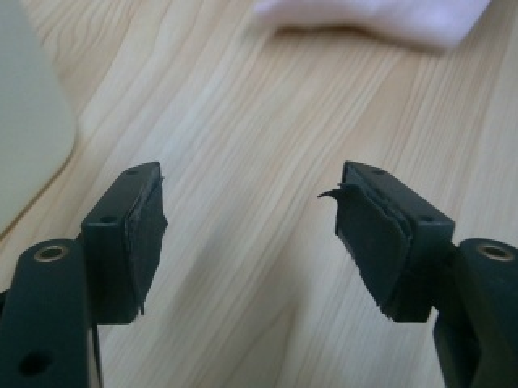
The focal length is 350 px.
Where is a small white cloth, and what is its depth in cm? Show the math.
Pixel: (428, 23)
Opposite edges: (267, 25), (473, 25)
Size in pixels = 473 - 267 = 206 px
Physical size ~ 10.0 cm
Depth = focal length * physical size / size in pixels = 350 * 10.0 / 206 = 17.0 cm
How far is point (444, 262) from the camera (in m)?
0.071
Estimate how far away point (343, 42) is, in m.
0.174
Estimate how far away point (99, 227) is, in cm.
7.2
